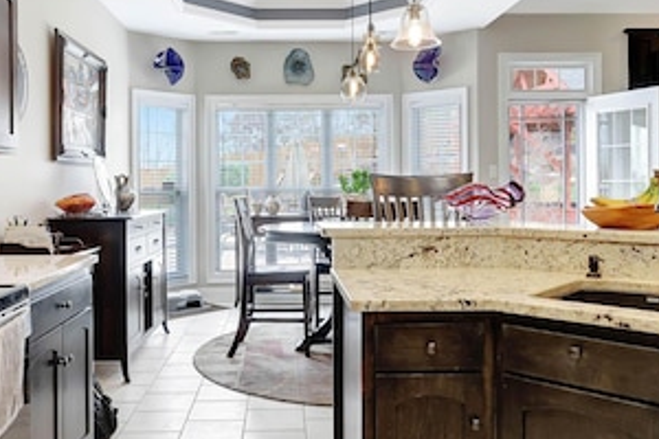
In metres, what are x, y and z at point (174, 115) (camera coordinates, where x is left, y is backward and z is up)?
(1.51, -6.33, 1.02)

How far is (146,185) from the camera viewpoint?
6074 millimetres

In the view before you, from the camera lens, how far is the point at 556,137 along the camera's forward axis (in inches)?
241

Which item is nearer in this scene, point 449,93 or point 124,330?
point 124,330

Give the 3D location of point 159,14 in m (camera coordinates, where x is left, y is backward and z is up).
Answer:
(1.40, -5.31, 1.69)

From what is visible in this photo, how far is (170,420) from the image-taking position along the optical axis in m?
3.40

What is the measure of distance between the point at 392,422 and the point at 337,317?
72cm

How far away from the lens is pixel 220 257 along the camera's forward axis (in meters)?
6.57

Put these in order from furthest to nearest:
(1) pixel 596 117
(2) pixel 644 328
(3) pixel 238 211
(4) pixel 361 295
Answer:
(1) pixel 596 117 → (3) pixel 238 211 → (4) pixel 361 295 → (2) pixel 644 328

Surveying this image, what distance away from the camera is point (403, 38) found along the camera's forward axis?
3389mm

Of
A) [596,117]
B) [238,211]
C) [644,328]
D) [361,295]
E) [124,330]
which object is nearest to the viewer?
[644,328]

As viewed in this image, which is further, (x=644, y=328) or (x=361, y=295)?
(x=361, y=295)

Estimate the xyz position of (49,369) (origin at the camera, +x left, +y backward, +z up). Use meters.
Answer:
(0.98, -2.30, -0.52)

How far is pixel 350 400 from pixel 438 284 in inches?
18.3

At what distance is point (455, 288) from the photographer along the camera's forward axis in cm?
202

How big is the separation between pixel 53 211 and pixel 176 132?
2.44 meters

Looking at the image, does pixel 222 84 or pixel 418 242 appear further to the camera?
pixel 222 84

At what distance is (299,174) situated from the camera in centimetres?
666

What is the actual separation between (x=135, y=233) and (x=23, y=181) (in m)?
0.80

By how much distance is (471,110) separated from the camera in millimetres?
6109

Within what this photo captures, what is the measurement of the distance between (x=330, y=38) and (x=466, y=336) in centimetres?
502

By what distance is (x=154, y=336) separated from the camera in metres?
5.06

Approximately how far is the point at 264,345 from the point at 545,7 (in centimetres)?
390
